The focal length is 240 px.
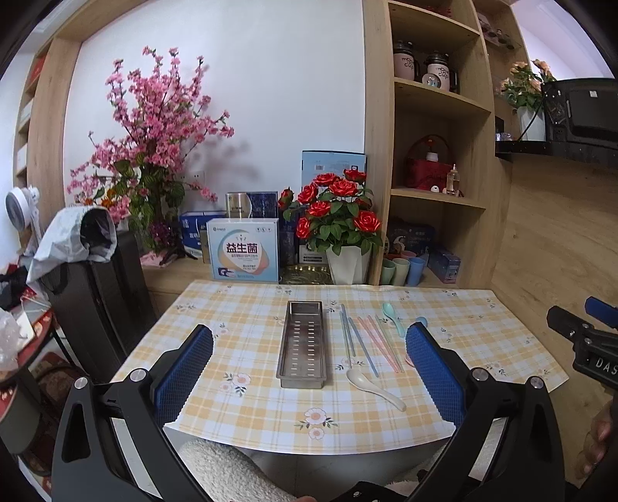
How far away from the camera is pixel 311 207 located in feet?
2.293

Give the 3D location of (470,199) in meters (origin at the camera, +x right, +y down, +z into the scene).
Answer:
(0.635, -0.221, 0.749)

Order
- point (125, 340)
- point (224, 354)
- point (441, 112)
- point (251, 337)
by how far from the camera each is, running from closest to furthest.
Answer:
point (224, 354) < point (251, 337) < point (125, 340) < point (441, 112)

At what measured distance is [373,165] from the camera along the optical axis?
2.732 ft

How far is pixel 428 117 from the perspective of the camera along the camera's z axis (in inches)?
34.65

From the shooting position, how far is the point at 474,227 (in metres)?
0.777

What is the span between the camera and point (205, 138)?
99.4 centimetres

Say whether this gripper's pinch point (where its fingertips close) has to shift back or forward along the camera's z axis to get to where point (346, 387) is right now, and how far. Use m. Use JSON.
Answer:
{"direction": "forward", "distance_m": 0.302}

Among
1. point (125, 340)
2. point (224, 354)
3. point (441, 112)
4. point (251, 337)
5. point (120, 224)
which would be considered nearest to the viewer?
point (224, 354)

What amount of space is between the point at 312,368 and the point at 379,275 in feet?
1.437

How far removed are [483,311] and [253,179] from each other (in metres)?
1.119

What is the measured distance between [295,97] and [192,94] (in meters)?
0.532

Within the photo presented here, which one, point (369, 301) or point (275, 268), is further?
point (275, 268)

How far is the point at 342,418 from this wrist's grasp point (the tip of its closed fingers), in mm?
356

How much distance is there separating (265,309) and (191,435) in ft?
1.441

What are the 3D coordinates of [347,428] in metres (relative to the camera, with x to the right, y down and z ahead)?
(0.070, 0.306, 0.339)

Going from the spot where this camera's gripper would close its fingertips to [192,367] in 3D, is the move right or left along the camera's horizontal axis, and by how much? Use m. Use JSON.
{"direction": "left", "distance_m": 0.050}

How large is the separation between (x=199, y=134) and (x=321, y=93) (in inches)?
22.72

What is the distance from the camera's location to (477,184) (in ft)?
2.418

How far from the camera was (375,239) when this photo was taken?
0.721 m

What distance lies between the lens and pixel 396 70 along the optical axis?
26.72 inches

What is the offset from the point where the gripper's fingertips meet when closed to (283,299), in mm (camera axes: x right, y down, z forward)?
(-76, 103, 622)

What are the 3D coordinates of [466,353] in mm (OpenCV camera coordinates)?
(425, 257, 492)

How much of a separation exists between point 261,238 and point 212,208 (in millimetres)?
443

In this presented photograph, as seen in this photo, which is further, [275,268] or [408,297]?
[275,268]

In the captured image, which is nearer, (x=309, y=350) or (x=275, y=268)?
(x=309, y=350)

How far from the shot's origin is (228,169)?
1.049m
